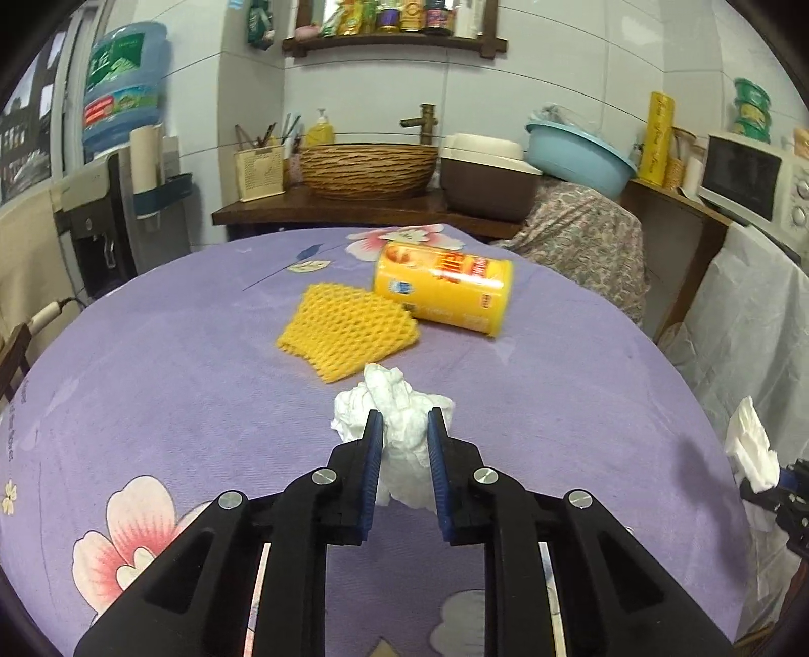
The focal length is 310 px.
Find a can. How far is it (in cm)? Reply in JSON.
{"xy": [453, 288], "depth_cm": 23.9}
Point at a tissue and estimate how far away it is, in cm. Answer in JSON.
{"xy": [405, 480], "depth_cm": 11.7}
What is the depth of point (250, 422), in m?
0.18
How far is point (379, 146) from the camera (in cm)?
60.4
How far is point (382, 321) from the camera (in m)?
0.23
